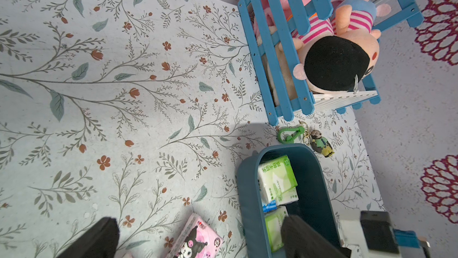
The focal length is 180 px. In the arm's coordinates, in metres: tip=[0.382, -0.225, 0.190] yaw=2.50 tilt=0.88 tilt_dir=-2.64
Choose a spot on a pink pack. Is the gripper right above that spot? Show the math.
Pink pack: at (191, 255)
Going straight down, the gripper lands at: (144, 201)
Gap right in the image ≈ 0.061 m
Gap up in the image ≈ -0.063 m
Image right, in the arm's axes = (cos(yaw), sin(yaw)) = (cos(2.50), sin(2.50)) = (-0.801, 0.598)
Image up, in the arm's axes = (-sin(yaw), cos(yaw)) = (-0.598, -0.801)
Move = gap right × image right + gap up × image up = 0.061 × (-0.801, 0.598) + (-0.063) × (-0.598, -0.801) = (-0.011, 0.087) m
Goal = tip + move = (0.382, -0.225) + (-0.011, 0.087) = (0.371, -0.138) m
Distance to move = √((-0.011)² + 0.087²) = 0.088 m
Lined up (within 0.02 m)? 0.088 ≥ 0.02, so no
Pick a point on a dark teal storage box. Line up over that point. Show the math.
Dark teal storage box: at (313, 208)
Going straight down, the gripper lands at: (144, 201)
Gap right in the image ≈ 0.319 m
Gap up in the image ≈ -0.024 m
Image right, in the arm's axes = (cos(yaw), sin(yaw)) = (cos(2.50), sin(2.50)) = (-0.801, 0.598)
Image up, in the arm's axes = (-sin(yaw), cos(yaw)) = (-0.598, -0.801)
Move = gap right × image right + gap up × image up = 0.319 × (-0.801, 0.598) + (-0.024) × (-0.598, -0.801) = (-0.241, 0.210) m
Goal = tip + move = (0.382, -0.225) + (-0.241, 0.210) = (0.141, -0.015) m
Distance to move = √((-0.241)² + 0.210²) = 0.320 m
Lined up before moving (within 0.02 m)? 0.320 ≥ 0.02, so no
